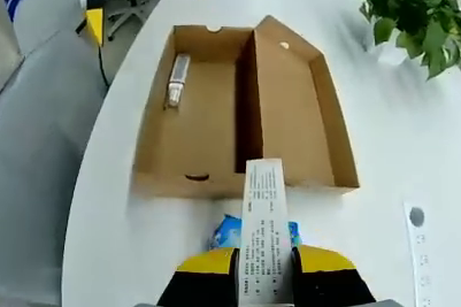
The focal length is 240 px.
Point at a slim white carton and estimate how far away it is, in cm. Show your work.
Pixel: (264, 232)
Endpoints: (240, 237), (290, 237)
Apparent span = 290 - 240 = 50 px
True span ≈ 2.7 cm
Depth = focal length * true span / apparent span = 240 * 2.7 / 50 = 13.0 cm
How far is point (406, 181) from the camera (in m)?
0.42
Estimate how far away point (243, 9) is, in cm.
61.6
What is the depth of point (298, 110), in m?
0.39
